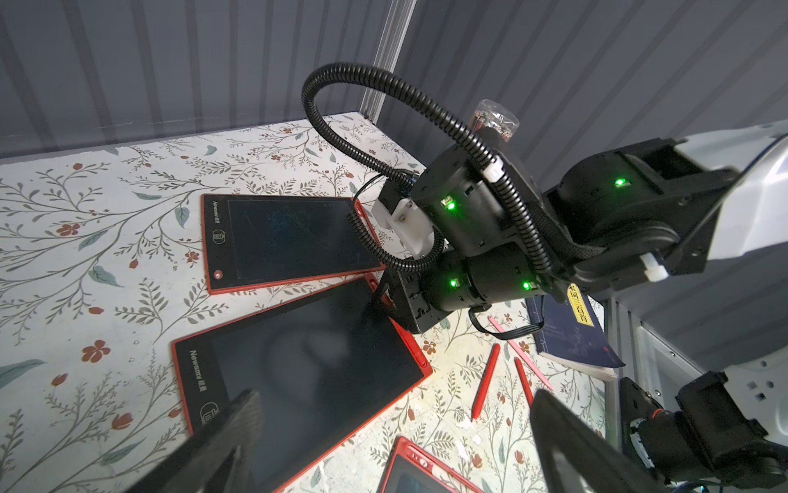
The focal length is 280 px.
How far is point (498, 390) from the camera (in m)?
0.34
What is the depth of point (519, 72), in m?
0.54
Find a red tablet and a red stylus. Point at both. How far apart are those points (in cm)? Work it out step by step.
Red tablet: at (329, 362), depth ≈ 28.6 cm
Red stylus: at (474, 413), depth ≈ 31.2 cm
Gap in the image plane ≈ 17.0 cm
Depth gap = 31.2 − 28.6 = 2.6 cm
Straight-line distance = √(gap in the image plane² + depth gap²) = √(17.0² + 2.6²) = 17.2 cm
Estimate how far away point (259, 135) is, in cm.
48.1
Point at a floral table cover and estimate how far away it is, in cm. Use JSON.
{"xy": [102, 271], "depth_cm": 25.9}
